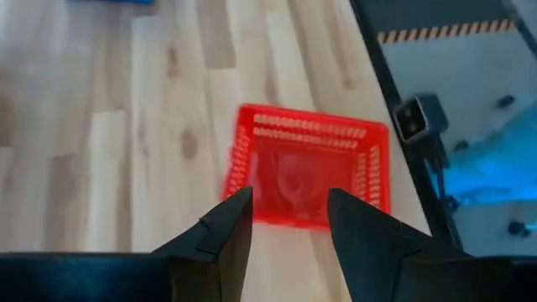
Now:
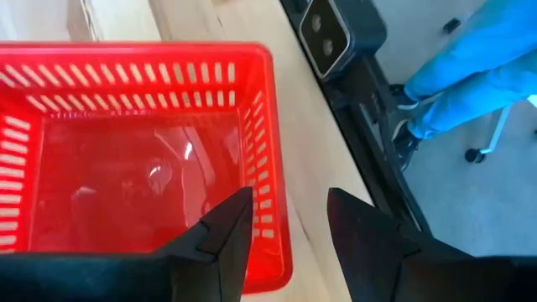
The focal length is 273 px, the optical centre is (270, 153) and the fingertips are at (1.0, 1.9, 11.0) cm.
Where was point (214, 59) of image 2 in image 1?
[354, 126]
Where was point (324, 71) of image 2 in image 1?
[406, 139]
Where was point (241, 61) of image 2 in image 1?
[369, 130]
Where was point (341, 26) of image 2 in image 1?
[423, 118]
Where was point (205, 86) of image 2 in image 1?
[345, 138]
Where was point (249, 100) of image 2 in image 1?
[366, 149]
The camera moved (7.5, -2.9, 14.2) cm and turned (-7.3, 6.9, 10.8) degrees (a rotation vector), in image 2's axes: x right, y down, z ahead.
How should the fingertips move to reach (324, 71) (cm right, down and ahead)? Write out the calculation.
Same point in image 1: (406, 139)
Lens distortion: small, but the point shifts too little to triangulate reliably
Estimated depth ≈ 18.6 cm
Right of the camera = (x - centre x) * depth / focal length = (324 - 270) * 18.6 / 273 = 3.7 cm
Down from the camera = (y - centre y) * depth / focal length = (71 - 153) * 18.6 / 273 = -5.6 cm
Offset = (right, down, depth) - fingertips = (3.7, -5.6, 18.6) - (1.0, 1.9, 11.0) = (2.7, -7.5, 7.6) cm
Between the fingers? no
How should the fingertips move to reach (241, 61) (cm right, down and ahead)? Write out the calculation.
Same point in image 1: (369, 130)
Lens distortion: small
Without the rotation = (369, 130) rotated by (7.3, -6.9, -10.8) degrees = (326, 81)
Shift in x = 326 - 241 = 85 px
Pixels from centre = 326 - 270 = 56 px
Depth = (focal length * move right - pixels from centre * move ahead) / shift = (273 * 7.5 - 56 * 14.2) / 85 = (2047.5 - 795.2) / 85 = 1252.3 / 85 = 14.7 cm
Right of the camera = (x - centre x) * depth / focal length = (241 - 270) * 14.7 / 273 = -1.6 cm
Down from the camera = (y - centre y) * depth / focal length = (61 - 153) * 14.7 / 273 = -5.0 cm
Offset = (right, down, depth) - fingertips = (-1.6, -5.0, 14.7) - (1.0, 1.9, 11.0) = (-2.6, -6.9, 3.7) cm
Between the fingers? no
